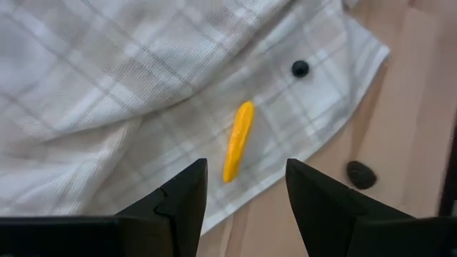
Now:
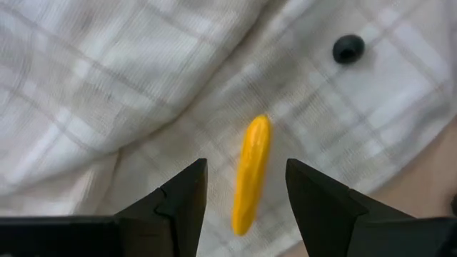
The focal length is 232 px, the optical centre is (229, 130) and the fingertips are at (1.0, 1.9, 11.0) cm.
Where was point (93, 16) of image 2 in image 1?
[145, 14]
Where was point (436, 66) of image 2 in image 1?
[343, 86]
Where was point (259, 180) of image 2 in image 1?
[245, 143]
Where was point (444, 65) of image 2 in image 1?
[347, 86]
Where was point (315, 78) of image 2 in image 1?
[280, 83]
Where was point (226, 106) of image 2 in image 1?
[226, 92]
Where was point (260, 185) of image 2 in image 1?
[244, 146]
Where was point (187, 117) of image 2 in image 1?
[197, 97]
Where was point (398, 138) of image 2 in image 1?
[322, 126]
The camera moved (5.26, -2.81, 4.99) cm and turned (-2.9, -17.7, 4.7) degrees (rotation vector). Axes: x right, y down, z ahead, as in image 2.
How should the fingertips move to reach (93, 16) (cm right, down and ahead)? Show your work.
In image 1: (145, 14)
Lens distortion: small
Without the rotation = (145, 14) rotated by (2.9, 17.7, -4.7) degrees = (210, 11)
Shift in x = 210 - 93 = 117 px
Pixels from centre = 210 - 229 = -19 px
Depth = (focal length * move right - pixels from centre * move ahead) / shift = (232 * 5.26 - (-19) * 4.99) / 117 = (1220.32 - (-94.81)) / 117 = 1315.13 / 117 = 11.2 cm
Right of the camera ~ -6.7 cm
Down from the camera ~ -5.6 cm
From the fingertips = (right, down, depth) - fingertips = (-6.7, -5.6, 11.2) - (1.0, 1.9, 11.0) = (-7.7, -7.5, 0.2) cm
Between the fingers? no
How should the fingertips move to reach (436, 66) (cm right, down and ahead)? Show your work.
In image 1: (343, 86)
Lens distortion: small
Without the rotation = (343, 86) rotated by (2.9, 17.7, -4.7) degrees = (448, 46)
Shift in y = 46 - 66 = -20 px
Pixels from centre = 46 - 130 = -84 px
Depth = (focal length * move down - pixels from centre * move ahead) / shift = (232 * (-2.81) - (-84) * 4.99) / (-20) = (-651.92 - (-419.16)) / (-20) = -232.76 / (-20) = 11.6 cm
Right of the camera ~ 10.5 cm
Down from the camera ~ -3.3 cm
From the fingertips = (right, down, depth) - fingertips = (10.5, -3.3, 11.6) - (1.0, 1.9, 11.0) = (9.5, -5.2, 0.6) cm
Between the fingers? no
